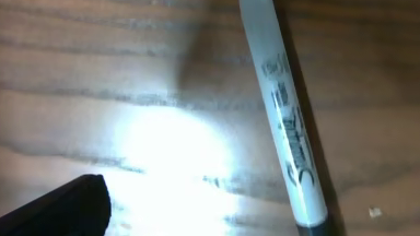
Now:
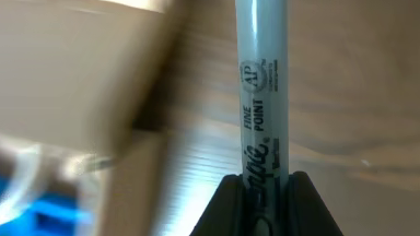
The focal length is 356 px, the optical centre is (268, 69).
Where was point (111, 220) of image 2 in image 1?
out of view
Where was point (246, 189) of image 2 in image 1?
on the gripper
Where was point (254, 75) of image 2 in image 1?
moved
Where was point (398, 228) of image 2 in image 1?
out of view
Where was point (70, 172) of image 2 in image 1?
out of view
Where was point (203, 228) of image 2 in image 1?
on the gripper
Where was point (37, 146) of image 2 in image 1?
out of view
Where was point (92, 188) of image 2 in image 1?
out of view
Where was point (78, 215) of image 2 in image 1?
out of view
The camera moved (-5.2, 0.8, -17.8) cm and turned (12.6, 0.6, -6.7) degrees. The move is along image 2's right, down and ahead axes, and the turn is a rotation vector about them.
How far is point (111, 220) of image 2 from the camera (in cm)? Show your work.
Same point in image 1: out of view, so can't triangulate
Estimated depth ≈ 22.8 cm
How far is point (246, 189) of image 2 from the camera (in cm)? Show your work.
Same point in image 1: it moves with the camera, so can't triangulate
Estimated depth ≈ 8.4 cm
